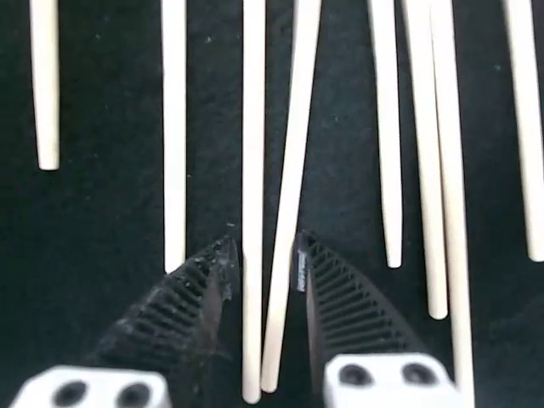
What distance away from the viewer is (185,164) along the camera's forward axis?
4.65 inches

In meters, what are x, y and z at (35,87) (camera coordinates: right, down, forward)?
(-0.066, -0.032, 0.110)

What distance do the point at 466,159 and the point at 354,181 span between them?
0.038 meters

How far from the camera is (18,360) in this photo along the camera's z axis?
124 millimetres

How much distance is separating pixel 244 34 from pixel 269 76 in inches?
0.54

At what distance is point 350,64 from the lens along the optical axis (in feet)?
0.386

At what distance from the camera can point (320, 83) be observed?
118 mm

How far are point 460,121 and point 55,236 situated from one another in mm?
132

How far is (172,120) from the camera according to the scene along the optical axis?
4.54 inches

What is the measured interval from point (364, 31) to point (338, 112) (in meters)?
0.025

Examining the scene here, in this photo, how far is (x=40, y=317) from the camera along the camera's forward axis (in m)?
0.122

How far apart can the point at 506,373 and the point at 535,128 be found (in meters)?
0.089

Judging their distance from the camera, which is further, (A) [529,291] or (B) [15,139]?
(A) [529,291]

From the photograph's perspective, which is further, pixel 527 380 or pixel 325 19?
pixel 527 380

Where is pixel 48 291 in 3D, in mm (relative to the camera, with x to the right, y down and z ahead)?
(-68, 29, 121)

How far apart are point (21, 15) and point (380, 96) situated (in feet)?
0.347

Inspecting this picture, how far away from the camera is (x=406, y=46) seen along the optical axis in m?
0.119

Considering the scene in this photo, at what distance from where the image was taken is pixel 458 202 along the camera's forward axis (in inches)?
5.04

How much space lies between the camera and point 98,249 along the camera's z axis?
4.72 inches

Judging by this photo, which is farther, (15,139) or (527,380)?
(527,380)

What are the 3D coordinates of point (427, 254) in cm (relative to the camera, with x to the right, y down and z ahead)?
(5.4, 1.9, 13.1)
